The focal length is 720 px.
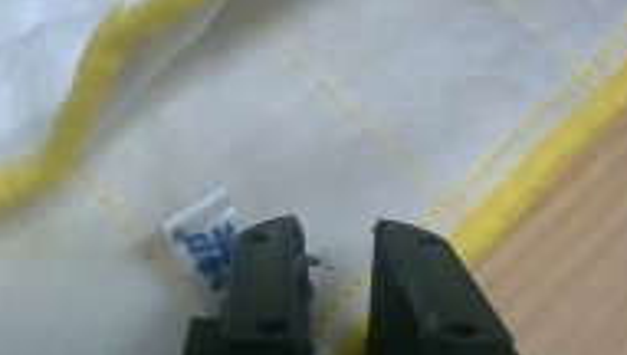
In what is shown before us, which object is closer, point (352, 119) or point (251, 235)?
point (251, 235)

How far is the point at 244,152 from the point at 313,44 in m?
0.030

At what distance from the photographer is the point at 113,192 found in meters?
0.121

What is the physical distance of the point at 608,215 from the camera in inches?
5.24

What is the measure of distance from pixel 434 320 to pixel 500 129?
7.4 centimetres

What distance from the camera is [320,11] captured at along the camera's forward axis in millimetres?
152

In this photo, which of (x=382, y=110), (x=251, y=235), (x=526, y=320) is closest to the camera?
(x=251, y=235)

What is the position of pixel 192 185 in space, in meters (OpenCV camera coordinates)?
(-0.021, 0.002, 0.124)

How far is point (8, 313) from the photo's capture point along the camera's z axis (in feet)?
0.348

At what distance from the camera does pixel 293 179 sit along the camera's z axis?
12.8cm

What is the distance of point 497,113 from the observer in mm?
142

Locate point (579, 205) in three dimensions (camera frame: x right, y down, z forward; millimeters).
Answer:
(48, 5, 134)

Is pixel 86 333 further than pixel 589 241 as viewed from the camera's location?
No

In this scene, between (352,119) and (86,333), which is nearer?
(86,333)

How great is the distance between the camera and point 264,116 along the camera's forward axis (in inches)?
5.30

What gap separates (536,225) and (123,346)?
75mm

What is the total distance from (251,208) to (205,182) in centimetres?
1.0

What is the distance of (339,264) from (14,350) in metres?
0.051

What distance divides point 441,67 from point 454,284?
7.4cm

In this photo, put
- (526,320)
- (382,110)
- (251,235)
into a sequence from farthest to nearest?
(382,110) > (526,320) > (251,235)

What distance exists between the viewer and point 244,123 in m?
0.133

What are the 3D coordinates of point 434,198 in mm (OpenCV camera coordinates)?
(21, 4, 130)

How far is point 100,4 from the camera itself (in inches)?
5.67
